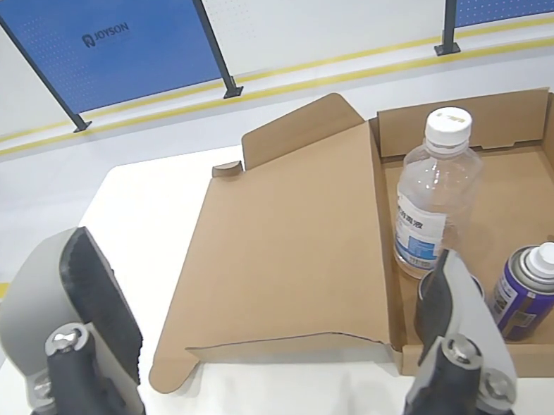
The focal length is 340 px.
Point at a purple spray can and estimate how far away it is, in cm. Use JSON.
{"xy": [531, 288], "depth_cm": 23.6}
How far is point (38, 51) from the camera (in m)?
2.465
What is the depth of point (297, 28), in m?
2.149
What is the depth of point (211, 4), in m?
2.089
